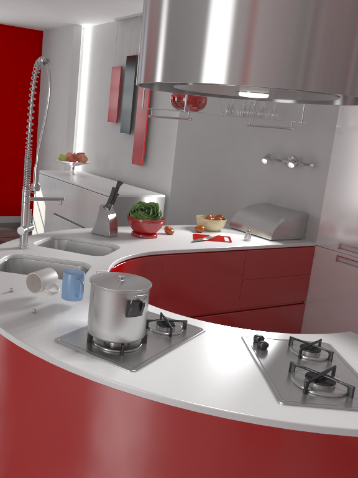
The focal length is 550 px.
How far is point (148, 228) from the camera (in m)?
3.258
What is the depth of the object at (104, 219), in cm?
324.7
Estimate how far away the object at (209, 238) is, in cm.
342.2
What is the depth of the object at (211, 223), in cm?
369.7
